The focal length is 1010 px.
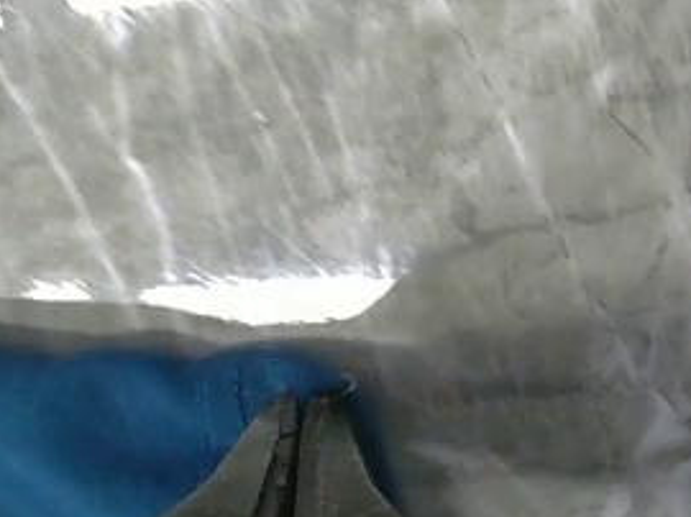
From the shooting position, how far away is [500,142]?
0.13 meters

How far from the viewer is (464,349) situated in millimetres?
141

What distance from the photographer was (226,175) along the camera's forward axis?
0.15m

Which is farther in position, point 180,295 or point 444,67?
point 180,295

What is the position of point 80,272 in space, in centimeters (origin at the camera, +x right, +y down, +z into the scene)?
(-4.5, 0.2, 17.0)

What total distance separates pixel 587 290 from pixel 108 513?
104mm

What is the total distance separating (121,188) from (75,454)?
2.22 inches

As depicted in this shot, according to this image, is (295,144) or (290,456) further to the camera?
(295,144)

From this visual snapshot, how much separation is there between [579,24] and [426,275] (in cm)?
4.0

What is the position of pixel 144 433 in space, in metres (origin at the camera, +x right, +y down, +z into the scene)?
(-0.035, 0.031, 0.176)

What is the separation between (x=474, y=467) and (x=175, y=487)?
0.06 meters

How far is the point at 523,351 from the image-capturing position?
0.449 feet

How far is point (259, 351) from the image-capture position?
0.16m

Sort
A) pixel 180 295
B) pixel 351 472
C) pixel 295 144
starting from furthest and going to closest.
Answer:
pixel 180 295 → pixel 295 144 → pixel 351 472

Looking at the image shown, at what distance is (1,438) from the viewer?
0.637ft

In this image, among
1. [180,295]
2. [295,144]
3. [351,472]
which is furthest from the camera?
[180,295]

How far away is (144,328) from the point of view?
16.8cm

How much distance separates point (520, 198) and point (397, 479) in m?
0.05

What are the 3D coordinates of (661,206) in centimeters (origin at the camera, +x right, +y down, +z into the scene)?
(3.8, -0.6, 12.1)

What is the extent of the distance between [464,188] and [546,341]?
2.3 centimetres

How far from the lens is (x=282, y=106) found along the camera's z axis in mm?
140

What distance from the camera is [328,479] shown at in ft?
0.35

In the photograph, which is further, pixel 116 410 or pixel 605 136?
pixel 116 410
